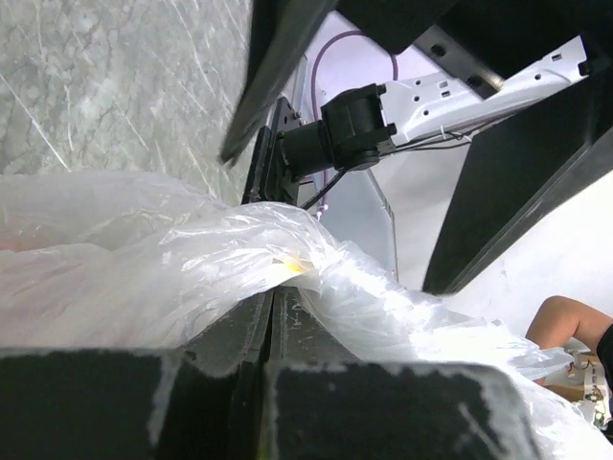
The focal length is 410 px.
front-most of the spot at pixel column 486, row 308, the spot at pixel column 80, row 239:
The spot at pixel column 80, row 239.
farther from lens, the spot at pixel column 496, row 168 or the spot at pixel column 239, row 88:
The spot at pixel column 239, row 88.
lens-to-spot at pixel column 295, row 88 distance:
26 in.
the spot at pixel column 389, row 78 distance to camera:
30 in.
the spot at pixel column 406, row 77 depth value:
30 in.
distance between the spot at pixel column 295, row 88 and the spot at pixel column 239, row 88:
7 in.
direct distance the spot at pixel column 389, row 78–the spot at pixel column 496, row 168:
27 in.
spatial distance the spot at pixel column 80, row 239 to the spot at pixel column 406, row 77:
28 in.
